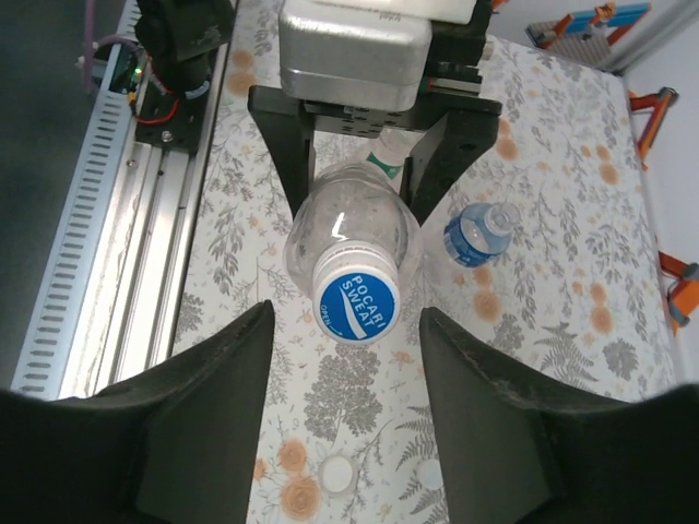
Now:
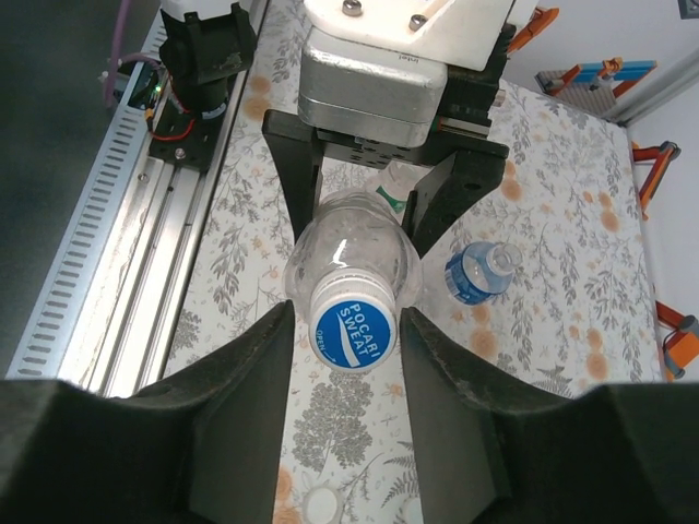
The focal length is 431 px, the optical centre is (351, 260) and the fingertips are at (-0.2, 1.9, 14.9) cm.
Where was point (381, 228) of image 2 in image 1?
[379, 198]
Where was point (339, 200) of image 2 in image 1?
[333, 173]
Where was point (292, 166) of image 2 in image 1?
[282, 141]
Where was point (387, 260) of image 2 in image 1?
[387, 230]
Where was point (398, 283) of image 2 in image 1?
[399, 252]
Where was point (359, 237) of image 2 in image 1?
[358, 209]
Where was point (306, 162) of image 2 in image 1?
[296, 136]
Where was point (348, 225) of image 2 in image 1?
[345, 198]
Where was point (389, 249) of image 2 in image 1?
[388, 219]
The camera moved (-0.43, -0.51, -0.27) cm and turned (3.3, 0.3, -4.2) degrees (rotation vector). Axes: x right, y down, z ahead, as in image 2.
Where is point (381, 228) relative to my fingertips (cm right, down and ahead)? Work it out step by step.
Same point in image 1: (379, 198)
Lens distortion: too large to triangulate
Estimated depth: about 18.9 cm
Right of the camera = (x - centre x) * depth / focal length = (381 - 351) * 18.9 / 431 = 1.3 cm
Down from the camera = (y - centre y) * depth / focal length = (228 - 260) * 18.9 / 431 = -1.4 cm
Offset = (right, down, depth) - fingertips = (1.3, -1.4, 18.9) - (-0.2, 1.9, 14.9) = (1.5, -3.3, 4.0) cm
If I closed now, would that point be between the fingertips? no
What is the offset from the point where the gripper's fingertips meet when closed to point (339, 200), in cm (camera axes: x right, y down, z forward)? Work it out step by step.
Same point in image 1: (333, 173)
Lens distortion: small
Corrected for the turn = (333, 173) rotated by (-3.3, -0.3, 4.2) degrees = (336, 197)
Parallax in x = 336 - 339 = -3 px, too small to triangulate
Estimated depth: about 20.9 cm
Right of the camera = (x - centre x) * depth / focal length = (339 - 351) * 20.9 / 431 = -0.6 cm
Down from the camera = (y - centre y) * depth / focal length = (200 - 260) * 20.9 / 431 = -2.9 cm
Offset = (right, down, depth) - fingertips = (-0.6, -2.9, 20.9) - (-0.2, 1.9, 14.9) = (-0.4, -4.8, 6.0) cm
If I closed now, would that point be between the fingertips? no
